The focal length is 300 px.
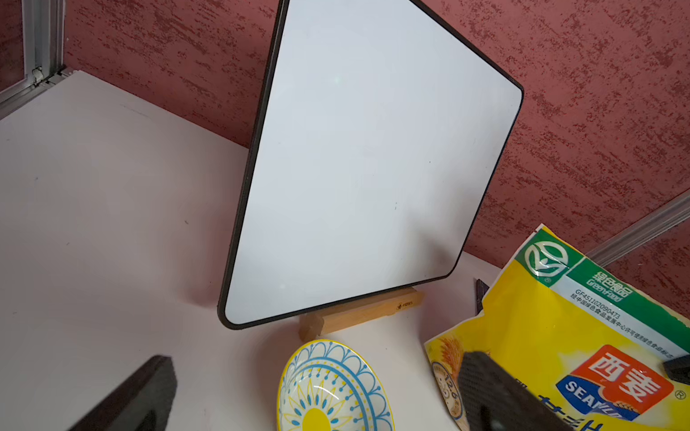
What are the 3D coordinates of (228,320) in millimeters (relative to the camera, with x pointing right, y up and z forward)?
(-102, -84, 258)

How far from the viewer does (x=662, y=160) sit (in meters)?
0.66

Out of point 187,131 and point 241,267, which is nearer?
point 241,267

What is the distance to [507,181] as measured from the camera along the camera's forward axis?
66.0 centimetres

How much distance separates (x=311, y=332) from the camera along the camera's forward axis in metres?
0.34

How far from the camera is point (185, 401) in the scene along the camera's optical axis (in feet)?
0.85

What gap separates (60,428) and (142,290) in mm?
110

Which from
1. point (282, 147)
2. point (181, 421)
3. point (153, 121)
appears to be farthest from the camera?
point (153, 121)

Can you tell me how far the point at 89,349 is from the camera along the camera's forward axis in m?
0.24

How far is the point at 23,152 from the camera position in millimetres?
295

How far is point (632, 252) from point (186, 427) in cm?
98.4

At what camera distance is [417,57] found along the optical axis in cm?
28.4

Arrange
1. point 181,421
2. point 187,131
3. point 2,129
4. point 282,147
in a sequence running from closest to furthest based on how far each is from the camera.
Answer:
1. point 282,147
2. point 181,421
3. point 2,129
4. point 187,131

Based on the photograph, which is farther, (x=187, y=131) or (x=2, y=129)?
(x=187, y=131)

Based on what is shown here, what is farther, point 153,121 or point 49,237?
point 153,121

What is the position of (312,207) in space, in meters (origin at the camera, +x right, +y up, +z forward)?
(-0.030, 0.008, 0.272)

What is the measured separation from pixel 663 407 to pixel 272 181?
16.53 inches

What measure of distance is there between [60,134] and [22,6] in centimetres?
18.3

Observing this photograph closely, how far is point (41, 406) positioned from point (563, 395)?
0.46 m

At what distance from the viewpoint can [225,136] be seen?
531 mm

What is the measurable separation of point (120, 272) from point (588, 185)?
0.85 m

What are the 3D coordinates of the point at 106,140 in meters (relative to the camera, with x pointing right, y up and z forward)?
(-0.315, 0.093, 0.366)

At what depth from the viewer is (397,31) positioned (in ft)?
0.84
